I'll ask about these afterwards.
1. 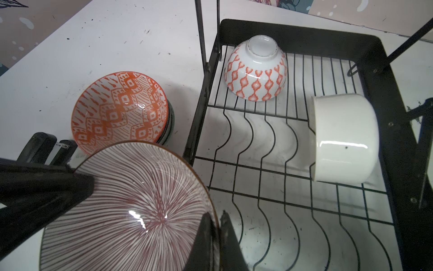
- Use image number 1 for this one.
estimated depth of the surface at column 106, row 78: 0.208 m
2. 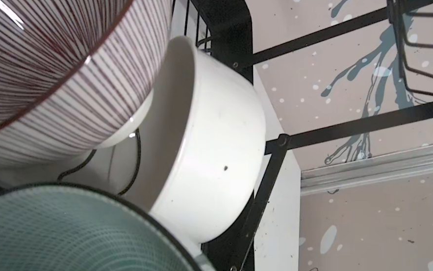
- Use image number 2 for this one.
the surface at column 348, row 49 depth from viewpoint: 0.580 m
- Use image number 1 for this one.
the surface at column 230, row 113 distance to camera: 0.282 m
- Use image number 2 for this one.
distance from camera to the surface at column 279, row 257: 0.496 m
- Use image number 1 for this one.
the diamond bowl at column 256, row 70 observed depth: 0.238 m
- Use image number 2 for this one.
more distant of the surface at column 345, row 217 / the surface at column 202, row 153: the surface at column 345, row 217
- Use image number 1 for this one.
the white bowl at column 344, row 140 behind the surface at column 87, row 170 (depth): 0.048 m
